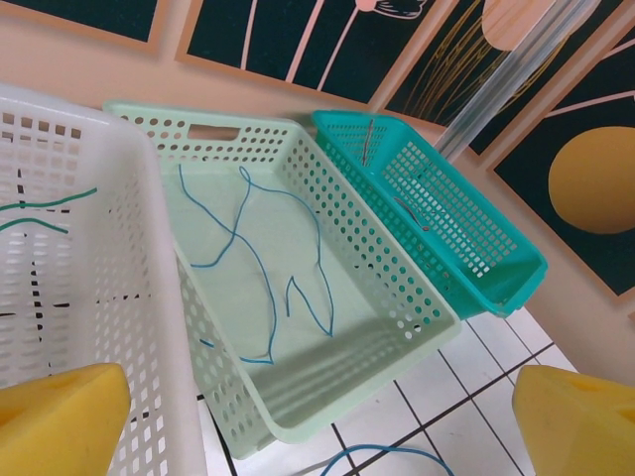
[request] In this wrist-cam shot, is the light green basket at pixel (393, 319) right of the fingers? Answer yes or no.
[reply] yes
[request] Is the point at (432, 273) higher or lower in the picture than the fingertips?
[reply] higher
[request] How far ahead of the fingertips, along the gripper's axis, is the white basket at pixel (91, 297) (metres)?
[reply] 0.181 m
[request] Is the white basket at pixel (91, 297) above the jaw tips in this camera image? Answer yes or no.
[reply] yes
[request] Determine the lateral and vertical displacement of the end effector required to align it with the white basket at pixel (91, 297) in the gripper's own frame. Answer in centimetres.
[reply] left by 17.6 cm, then down by 10.2 cm
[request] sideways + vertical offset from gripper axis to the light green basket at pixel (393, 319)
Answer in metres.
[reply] right by 0.087 m, then down by 0.213 m
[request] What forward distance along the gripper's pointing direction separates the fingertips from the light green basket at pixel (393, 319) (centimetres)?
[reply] 29.9 cm
